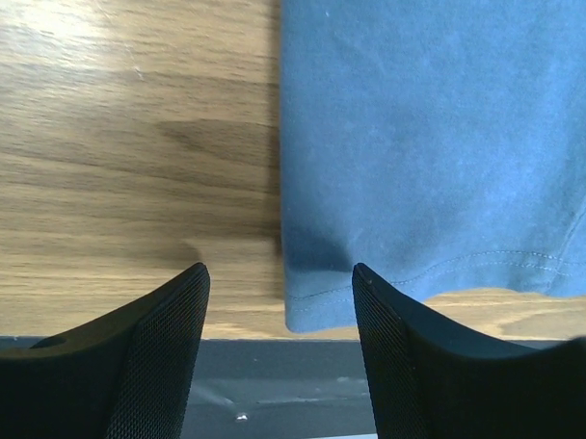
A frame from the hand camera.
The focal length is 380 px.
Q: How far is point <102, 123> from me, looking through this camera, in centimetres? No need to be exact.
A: 11 cm
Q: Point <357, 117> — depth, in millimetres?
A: 123 mm
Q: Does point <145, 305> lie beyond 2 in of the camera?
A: yes
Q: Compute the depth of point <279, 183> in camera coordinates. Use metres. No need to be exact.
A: 0.14 m
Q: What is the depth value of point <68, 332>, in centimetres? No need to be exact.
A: 8 cm
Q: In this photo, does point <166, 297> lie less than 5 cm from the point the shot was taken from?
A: no
